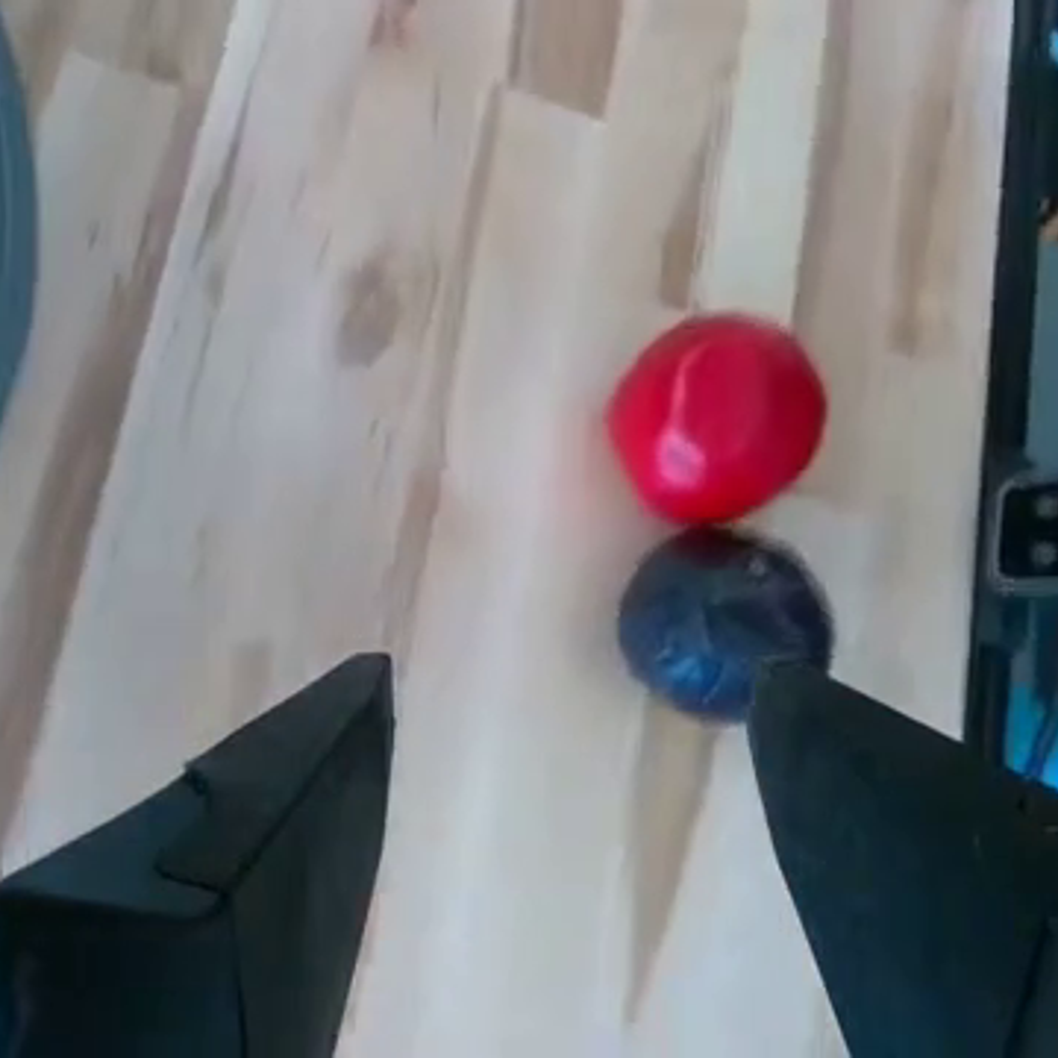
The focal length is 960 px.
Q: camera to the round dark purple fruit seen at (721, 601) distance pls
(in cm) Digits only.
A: 28.0
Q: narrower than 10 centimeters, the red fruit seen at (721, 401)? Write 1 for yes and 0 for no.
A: 1
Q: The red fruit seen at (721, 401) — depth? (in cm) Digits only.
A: 28.3
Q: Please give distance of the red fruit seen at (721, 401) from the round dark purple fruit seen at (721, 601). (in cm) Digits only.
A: 5.9
